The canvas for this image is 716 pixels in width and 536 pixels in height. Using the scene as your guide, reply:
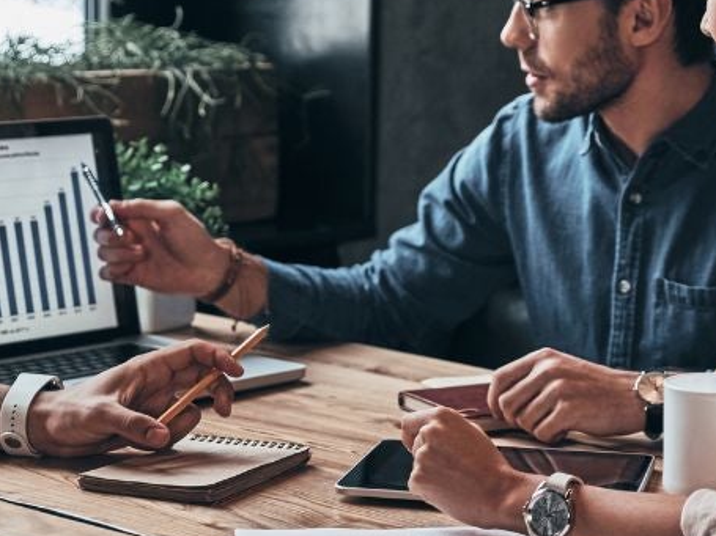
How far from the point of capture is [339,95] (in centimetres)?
364

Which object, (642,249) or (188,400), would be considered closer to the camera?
(188,400)

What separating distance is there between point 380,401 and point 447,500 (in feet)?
1.78

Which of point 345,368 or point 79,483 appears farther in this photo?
point 345,368

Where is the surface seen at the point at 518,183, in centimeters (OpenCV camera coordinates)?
(24, -13, 275)

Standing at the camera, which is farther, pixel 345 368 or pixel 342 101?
pixel 342 101

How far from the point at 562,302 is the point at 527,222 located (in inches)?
5.1

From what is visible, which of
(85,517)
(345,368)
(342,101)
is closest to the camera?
(85,517)

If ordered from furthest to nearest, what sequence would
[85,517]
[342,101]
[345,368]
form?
[342,101]
[345,368]
[85,517]

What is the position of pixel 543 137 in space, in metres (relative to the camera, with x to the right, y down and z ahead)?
(0.27, -0.19, 2.75)

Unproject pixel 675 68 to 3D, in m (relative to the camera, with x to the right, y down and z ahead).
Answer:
(0.44, -0.28, 2.59)

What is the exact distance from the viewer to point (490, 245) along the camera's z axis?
2806 mm

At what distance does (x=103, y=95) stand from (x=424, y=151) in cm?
78

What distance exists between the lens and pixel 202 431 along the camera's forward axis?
214 centimetres

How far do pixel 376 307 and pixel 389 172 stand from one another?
0.95 m

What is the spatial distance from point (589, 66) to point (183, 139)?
1.02m

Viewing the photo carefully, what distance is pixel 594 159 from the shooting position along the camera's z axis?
2649mm

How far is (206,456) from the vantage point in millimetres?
1996

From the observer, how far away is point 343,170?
367 centimetres

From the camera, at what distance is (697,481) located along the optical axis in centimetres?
185

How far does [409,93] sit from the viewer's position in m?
3.71

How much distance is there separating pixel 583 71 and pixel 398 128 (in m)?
1.13

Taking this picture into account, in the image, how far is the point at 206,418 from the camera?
2.22 m
